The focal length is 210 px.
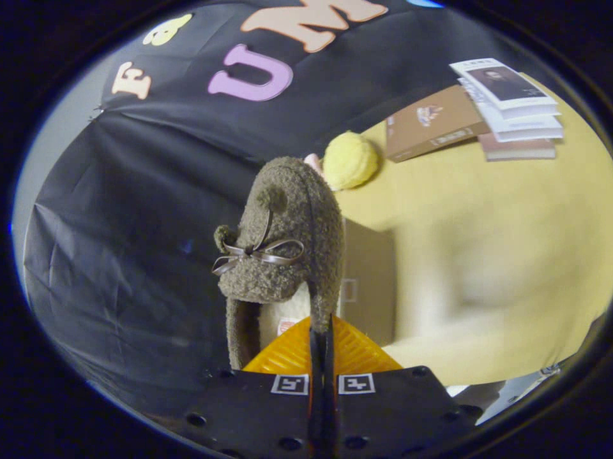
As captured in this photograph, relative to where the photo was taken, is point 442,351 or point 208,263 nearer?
point 442,351

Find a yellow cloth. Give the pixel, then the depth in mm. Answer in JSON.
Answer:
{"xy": [486, 242], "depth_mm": 253}

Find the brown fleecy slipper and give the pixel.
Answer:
(285, 248)

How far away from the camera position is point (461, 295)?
0.259 meters

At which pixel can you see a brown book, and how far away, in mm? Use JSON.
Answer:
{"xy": [431, 121], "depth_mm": 340}

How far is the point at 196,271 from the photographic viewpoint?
0.710 meters

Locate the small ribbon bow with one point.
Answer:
[256,254]

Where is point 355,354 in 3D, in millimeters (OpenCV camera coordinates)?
(23, 72, 85)

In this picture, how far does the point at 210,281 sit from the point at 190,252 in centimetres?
14.8

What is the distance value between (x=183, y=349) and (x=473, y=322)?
83.7cm

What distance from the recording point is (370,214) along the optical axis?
0.494 metres

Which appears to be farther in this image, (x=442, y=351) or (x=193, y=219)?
(x=193, y=219)

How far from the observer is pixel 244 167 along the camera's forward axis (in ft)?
3.197

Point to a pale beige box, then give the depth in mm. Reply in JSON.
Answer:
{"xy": [368, 287], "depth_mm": 317}

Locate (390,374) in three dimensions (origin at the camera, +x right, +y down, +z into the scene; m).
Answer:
(0.031, 0.065, 0.058)

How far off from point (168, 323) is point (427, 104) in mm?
1079

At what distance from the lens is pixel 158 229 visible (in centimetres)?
65.6

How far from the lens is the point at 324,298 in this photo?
0.122m

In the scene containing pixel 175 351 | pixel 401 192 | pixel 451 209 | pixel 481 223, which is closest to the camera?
pixel 481 223

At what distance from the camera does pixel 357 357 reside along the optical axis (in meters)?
0.082

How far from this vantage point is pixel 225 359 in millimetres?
604

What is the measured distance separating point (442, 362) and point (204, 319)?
741 mm
